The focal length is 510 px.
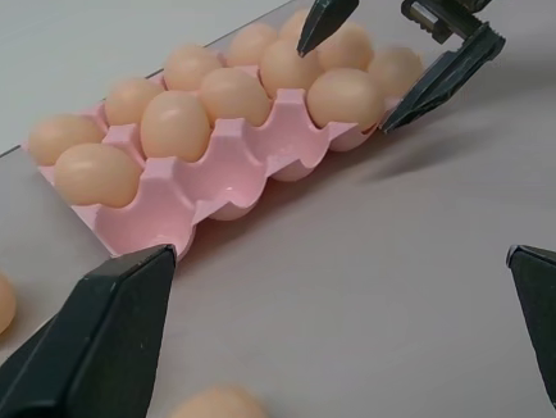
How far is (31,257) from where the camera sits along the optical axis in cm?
27.1

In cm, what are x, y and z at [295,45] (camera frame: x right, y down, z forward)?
(1.1, -10.3, 32.2)

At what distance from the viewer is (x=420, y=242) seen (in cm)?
25.3

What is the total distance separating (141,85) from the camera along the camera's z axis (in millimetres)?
307

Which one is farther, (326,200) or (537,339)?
(326,200)

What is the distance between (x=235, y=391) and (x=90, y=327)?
119 millimetres

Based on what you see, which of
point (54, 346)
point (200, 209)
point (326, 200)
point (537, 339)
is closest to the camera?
point (54, 346)

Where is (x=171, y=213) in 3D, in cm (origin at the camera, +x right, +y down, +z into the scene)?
(-5.5, 0.3, 26.2)

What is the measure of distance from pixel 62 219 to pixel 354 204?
0.548 feet

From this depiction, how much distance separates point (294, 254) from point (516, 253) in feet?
0.533

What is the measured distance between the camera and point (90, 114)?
314mm

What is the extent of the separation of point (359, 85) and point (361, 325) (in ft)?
0.452

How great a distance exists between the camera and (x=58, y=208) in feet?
0.983

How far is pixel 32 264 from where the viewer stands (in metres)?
0.267

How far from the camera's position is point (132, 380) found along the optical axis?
76 mm

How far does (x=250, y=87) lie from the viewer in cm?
29.9

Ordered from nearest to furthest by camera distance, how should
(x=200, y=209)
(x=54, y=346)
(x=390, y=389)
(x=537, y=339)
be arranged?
(x=54, y=346), (x=537, y=339), (x=390, y=389), (x=200, y=209)

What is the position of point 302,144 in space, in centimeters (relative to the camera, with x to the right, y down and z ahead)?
(1.5, -3.8, 29.8)

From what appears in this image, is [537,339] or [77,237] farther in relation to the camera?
[77,237]

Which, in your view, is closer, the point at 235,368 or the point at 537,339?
the point at 537,339

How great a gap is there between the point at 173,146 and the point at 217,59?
0.299 ft

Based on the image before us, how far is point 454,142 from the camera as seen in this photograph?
0.314m

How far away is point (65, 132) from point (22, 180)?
0.204ft
